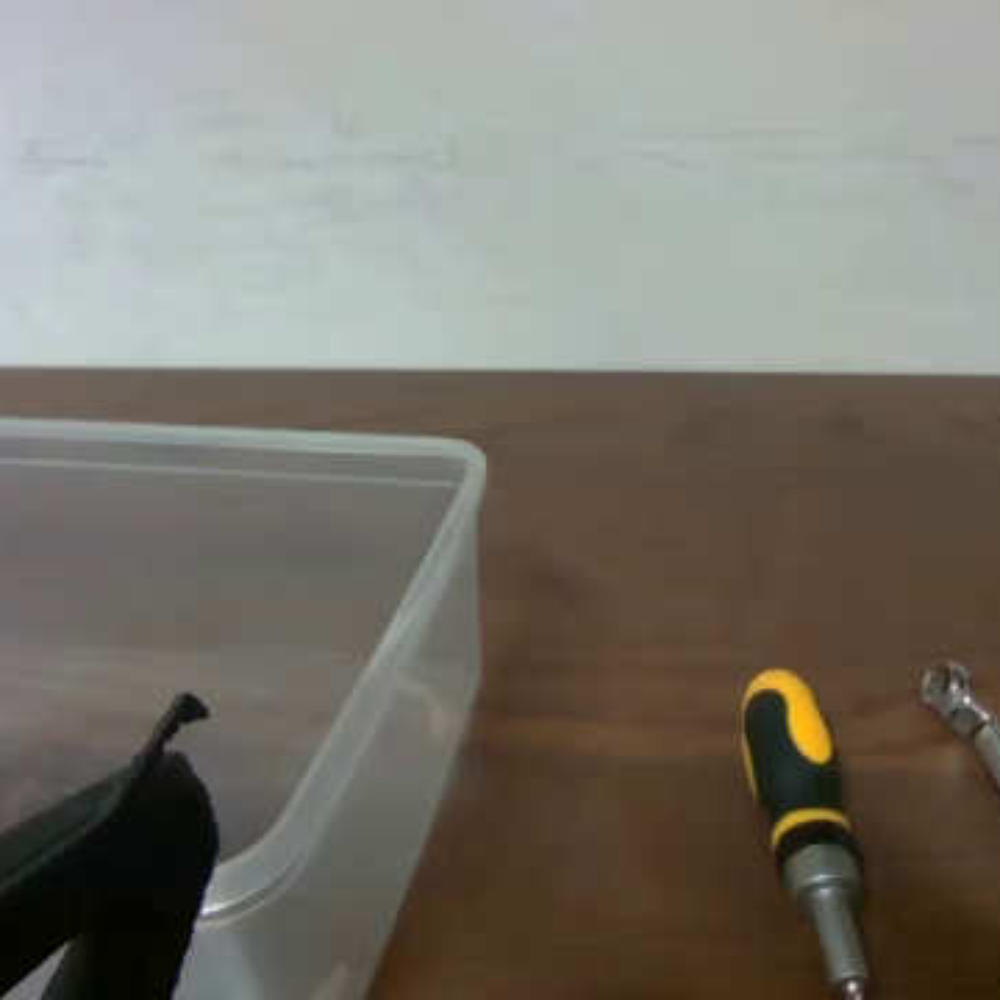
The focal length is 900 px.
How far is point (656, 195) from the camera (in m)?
0.558
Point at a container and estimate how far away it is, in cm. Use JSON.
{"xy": [26, 573], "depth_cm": 33.6}
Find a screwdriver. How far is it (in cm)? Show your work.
Position in the image: (787, 745)
Edge pixels: (774, 848), (848, 823)
Apparent size = sqrt((848 - 774)^2 + (848 - 823)^2) = 78 px
Real size: about 2.3 cm
Depth = focal length * real size / apparent size = 900 * 2.3 / 78 = 26.5 cm
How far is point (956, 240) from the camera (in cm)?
56.2
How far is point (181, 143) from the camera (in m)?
0.559
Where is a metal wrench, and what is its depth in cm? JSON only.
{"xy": [948, 695], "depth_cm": 33.8}
